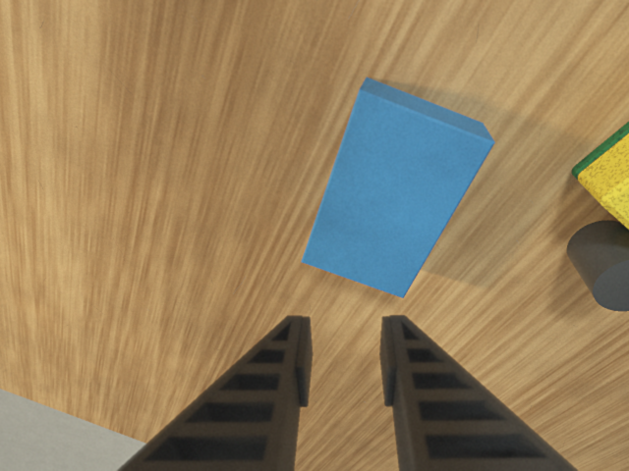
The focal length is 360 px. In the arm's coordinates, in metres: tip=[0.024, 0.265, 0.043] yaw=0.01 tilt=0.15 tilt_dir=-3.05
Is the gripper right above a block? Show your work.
Block: pixel (393, 186)
Spot straight below the gripper: (368, 217)
Offset right in the image ≈ 0.009 m
Offset up in the image ≈ 0.015 m
Image right, in the arm's axes = (cos(yaw), sin(yaw)) = (cos(0.01), sin(0.01)) = (1.000, 0.010)
Image up, in the arm's axes = (-sin(yaw), cos(yaw)) = (-0.010, 1.000)
Move = offset right × image right + offset up × image up = 0.009 × (1.000, 0.010) + 0.015 × (-0.010, 1.000) = (0.009, 0.015) m
Goal = tip + move = (0.024, 0.265) + (0.009, 0.015) = (0.033, 0.280) m
Length of the move = √(0.009² + 0.015²) = 0.017 m
Lined up (within 0.02 m)? 0.017 < 0.02, so yes
